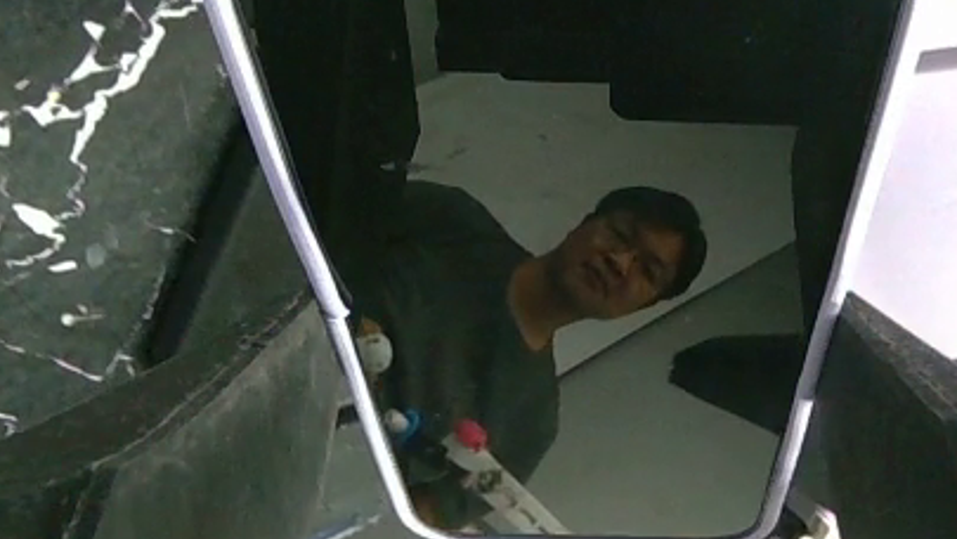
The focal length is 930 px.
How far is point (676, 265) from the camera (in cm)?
12.5
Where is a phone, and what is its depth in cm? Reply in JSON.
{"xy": [570, 74], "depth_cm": 10.4}
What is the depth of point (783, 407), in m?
0.147
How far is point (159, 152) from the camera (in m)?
0.230
